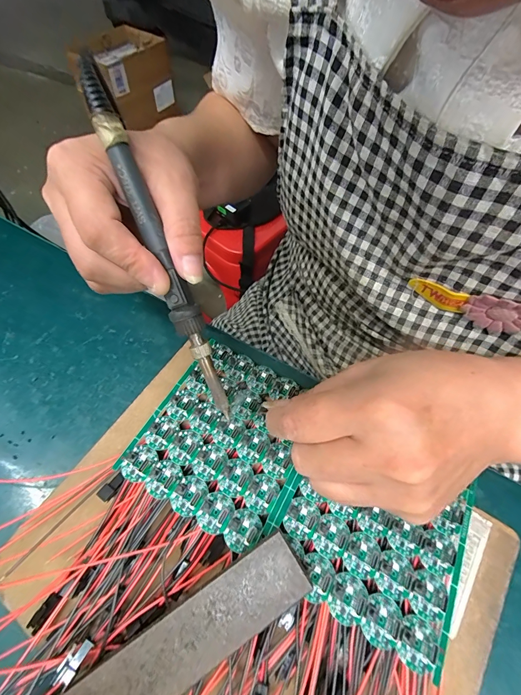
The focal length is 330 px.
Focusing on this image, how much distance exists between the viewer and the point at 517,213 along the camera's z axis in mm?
142

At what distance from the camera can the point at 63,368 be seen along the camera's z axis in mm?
251

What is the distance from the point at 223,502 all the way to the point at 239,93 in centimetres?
32.5

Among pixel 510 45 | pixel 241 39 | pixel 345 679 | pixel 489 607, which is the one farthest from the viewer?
pixel 241 39

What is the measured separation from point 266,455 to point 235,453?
2.0cm

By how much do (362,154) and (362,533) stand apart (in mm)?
212

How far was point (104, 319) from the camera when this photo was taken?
27.0cm

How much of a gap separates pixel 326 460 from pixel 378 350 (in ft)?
0.557

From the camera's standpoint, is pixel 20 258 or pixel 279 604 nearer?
pixel 279 604

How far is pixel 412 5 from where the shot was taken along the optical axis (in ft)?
0.435

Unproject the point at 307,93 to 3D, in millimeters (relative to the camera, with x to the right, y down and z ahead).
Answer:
(28, -151, 193)

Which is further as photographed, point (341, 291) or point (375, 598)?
point (341, 291)

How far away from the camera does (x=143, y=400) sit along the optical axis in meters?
0.237

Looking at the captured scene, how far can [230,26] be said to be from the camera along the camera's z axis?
0.817 ft

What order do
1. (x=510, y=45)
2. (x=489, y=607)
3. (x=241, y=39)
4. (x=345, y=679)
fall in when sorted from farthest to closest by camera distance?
(x=241, y=39)
(x=489, y=607)
(x=345, y=679)
(x=510, y=45)

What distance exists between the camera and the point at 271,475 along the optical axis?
0.658 ft

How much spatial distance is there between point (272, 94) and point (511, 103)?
0.659 feet

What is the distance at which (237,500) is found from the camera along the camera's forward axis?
0.193m

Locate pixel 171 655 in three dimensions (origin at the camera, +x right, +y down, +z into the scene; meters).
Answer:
(-0.041, 0.142, 0.150)

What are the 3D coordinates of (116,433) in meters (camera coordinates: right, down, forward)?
(-0.100, 0.060, 0.226)

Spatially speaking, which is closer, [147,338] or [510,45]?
[510,45]

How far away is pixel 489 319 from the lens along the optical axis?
0.199 metres

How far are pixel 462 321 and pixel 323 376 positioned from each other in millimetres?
154
